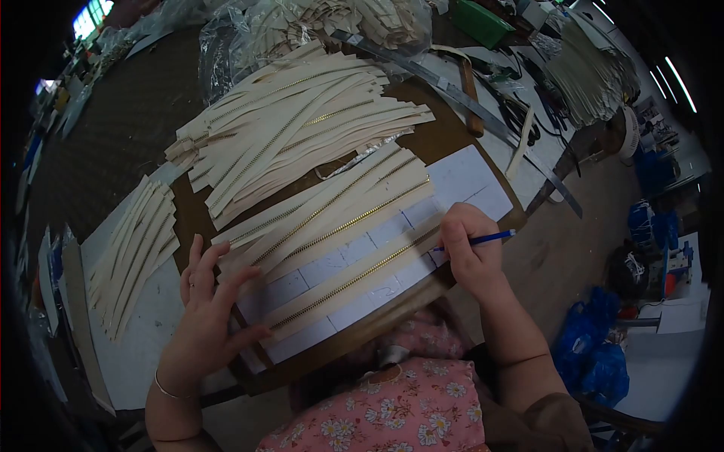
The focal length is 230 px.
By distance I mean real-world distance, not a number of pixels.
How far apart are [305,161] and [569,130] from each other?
69.2 cm

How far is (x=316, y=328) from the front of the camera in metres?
0.232

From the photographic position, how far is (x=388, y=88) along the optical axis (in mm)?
306

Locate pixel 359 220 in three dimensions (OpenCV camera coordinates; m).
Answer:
(-0.006, -0.010, 0.261)

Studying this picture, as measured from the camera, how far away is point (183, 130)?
0.225 m

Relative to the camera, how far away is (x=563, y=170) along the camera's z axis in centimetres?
36.0

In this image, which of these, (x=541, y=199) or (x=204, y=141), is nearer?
(x=204, y=141)

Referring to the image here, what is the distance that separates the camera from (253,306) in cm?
22.7

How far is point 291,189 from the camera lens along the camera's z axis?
0.260 meters

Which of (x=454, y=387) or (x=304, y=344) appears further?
(x=304, y=344)

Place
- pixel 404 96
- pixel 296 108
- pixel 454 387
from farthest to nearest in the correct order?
pixel 404 96
pixel 296 108
pixel 454 387

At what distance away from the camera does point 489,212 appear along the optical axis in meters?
0.287

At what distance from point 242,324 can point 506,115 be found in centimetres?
53.9

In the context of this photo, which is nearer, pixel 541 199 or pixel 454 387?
pixel 454 387

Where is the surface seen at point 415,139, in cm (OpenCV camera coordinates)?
(6.9, -12.4, 29.5)

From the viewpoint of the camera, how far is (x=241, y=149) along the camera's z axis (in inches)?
9.76

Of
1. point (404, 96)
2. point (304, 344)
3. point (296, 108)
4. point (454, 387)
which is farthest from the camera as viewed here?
point (404, 96)

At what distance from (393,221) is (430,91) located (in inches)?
9.68

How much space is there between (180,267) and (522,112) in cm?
65.1

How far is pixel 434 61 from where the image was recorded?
1.171 feet

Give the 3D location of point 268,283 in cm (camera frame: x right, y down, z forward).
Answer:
(-10.7, 5.9, 23.7)

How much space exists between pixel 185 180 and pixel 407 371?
379 mm

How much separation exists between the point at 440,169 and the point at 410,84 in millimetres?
167
